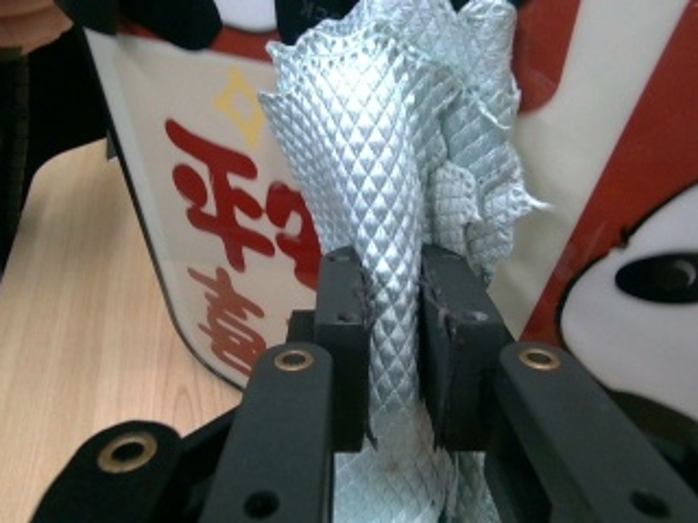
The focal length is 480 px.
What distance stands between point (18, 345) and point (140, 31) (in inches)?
8.96

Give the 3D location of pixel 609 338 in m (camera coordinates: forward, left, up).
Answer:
(0.097, -0.053, -0.016)

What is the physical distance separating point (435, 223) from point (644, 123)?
39 mm

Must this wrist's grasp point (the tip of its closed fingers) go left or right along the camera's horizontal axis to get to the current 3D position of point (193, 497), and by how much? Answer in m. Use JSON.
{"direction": "left", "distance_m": 0.029}

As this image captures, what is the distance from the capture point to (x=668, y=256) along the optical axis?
82mm

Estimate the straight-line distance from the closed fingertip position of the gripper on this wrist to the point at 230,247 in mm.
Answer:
73

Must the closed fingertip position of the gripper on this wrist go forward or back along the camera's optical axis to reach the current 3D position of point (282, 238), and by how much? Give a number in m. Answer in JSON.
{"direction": "forward", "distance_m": 0.032}

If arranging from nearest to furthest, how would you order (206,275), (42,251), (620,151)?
(620,151)
(206,275)
(42,251)

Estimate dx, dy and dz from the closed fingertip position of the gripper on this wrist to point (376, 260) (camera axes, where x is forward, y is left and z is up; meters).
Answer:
(-0.023, 0.004, 0.007)

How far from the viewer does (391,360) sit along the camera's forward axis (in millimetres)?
88

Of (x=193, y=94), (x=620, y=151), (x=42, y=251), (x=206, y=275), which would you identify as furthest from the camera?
(x=42, y=251)

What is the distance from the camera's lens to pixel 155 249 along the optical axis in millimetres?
198

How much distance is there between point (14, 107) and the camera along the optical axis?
30.2 centimetres

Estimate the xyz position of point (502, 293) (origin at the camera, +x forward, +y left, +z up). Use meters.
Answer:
(0.091, -0.029, -0.006)

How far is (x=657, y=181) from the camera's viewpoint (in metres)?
0.077

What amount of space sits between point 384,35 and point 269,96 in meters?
0.026

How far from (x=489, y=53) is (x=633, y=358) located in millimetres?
67

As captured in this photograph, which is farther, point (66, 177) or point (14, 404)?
point (66, 177)

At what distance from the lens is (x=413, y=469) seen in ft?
0.300

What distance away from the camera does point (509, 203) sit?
81 millimetres

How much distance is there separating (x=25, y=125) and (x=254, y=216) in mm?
253

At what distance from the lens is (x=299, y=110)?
0.090 meters

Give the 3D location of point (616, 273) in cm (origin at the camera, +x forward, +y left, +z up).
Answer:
(8.9, -5.0, -0.2)

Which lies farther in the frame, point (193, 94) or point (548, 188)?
point (193, 94)

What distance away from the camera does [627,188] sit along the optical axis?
0.263 ft

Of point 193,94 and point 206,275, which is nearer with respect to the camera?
point 193,94

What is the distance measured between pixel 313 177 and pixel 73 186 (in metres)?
0.343
